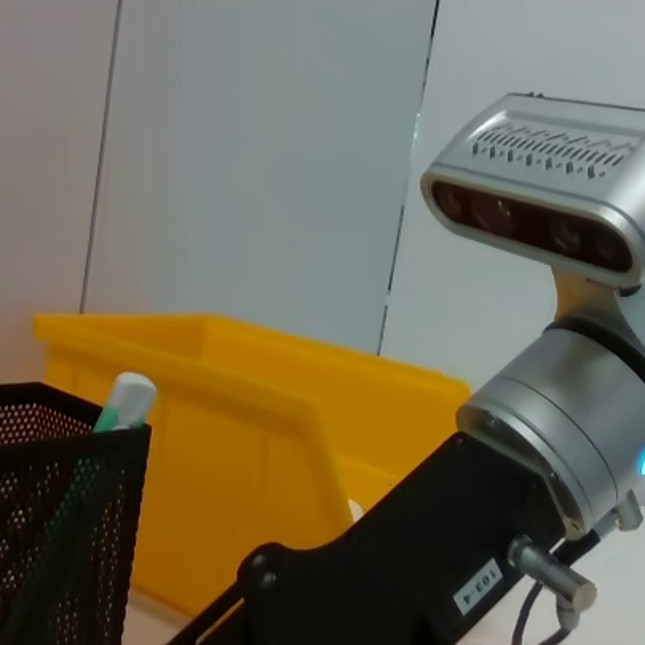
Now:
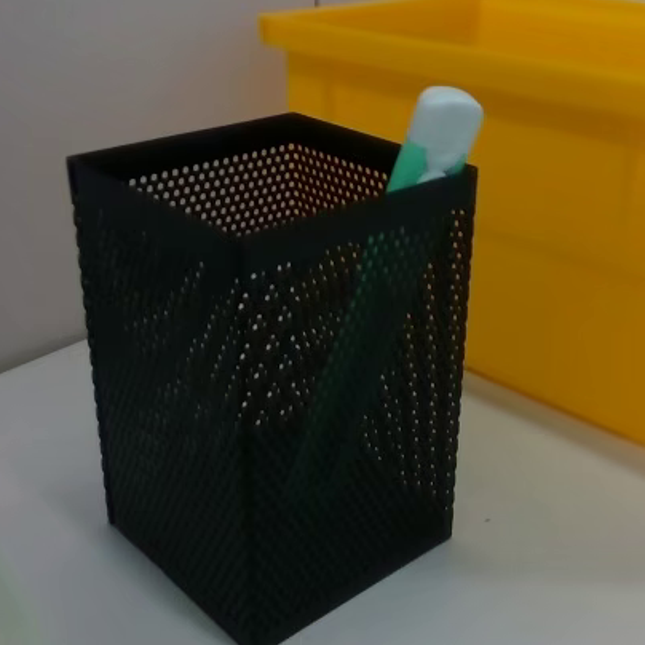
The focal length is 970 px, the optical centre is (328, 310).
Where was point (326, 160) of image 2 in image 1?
[57, 416]
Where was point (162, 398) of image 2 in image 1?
out of view
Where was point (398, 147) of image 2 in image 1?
[101, 408]
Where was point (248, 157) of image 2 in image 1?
[4, 408]
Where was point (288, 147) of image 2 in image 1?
[32, 405]
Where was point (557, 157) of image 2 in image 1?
[223, 433]
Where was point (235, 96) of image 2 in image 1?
[4, 371]
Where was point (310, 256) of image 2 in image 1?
[29, 467]
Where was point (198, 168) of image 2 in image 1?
out of view
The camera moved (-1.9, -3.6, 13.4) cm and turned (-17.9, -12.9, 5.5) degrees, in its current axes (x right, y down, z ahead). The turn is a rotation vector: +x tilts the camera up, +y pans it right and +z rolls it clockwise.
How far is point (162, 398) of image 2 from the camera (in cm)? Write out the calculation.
Match in image 1: out of view, so can't triangulate
Depth by eye ≈ 23.1 cm
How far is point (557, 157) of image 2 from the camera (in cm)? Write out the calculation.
Match in image 1: (223, 433)
Lens distortion: small
With the camera's turn undone = (223, 433) rotated by (17.9, 12.9, -5.5) degrees = (441, 125)
Disparity in x = 441 − 557 = -116 px
Pixels from centre = 441 − 328 = 113 px
Depth = (focal length × move right − pixels from centre × move ahead) ÷ disparity = (970 × (-1.9) − 113 × 13.4) ÷ (-116) = (-1843 − 1514.2) ÷ (-116) = -3357.2 ÷ (-116) = 28.9 cm
